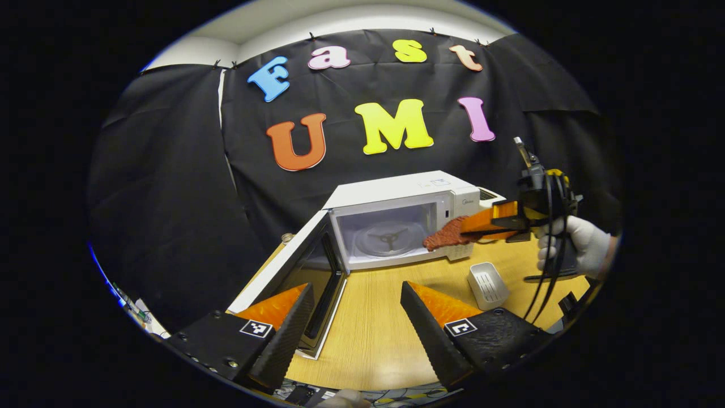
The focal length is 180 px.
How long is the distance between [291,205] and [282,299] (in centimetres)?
78.6

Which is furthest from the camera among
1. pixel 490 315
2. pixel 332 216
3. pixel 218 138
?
pixel 218 138

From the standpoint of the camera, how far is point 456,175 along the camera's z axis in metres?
0.80

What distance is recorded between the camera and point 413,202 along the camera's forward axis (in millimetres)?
406

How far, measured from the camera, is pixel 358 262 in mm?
495

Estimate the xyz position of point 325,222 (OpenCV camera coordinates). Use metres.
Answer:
(-0.078, 0.039, 0.396)

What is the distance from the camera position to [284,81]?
65.3cm

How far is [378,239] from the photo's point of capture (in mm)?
586

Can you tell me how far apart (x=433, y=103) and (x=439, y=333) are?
98.0cm

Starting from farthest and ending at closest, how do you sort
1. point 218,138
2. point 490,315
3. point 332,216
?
1. point 218,138
2. point 332,216
3. point 490,315

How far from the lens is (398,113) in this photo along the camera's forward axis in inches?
29.35

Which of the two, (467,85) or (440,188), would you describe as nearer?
(440,188)

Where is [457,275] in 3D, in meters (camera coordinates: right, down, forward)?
(0.257, 0.206, 0.396)

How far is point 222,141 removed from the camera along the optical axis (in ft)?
2.16

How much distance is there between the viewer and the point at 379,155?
2.652 feet

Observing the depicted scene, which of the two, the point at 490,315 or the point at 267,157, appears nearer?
the point at 490,315

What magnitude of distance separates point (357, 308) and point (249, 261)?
2.376 feet

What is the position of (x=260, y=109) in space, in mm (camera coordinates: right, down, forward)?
(-503, -557, 687)

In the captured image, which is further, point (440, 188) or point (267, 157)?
point (267, 157)

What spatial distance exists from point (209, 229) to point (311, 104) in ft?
2.70

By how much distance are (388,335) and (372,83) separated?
3.507ft

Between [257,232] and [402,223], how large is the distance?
0.75m

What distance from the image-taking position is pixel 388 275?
0.46 m
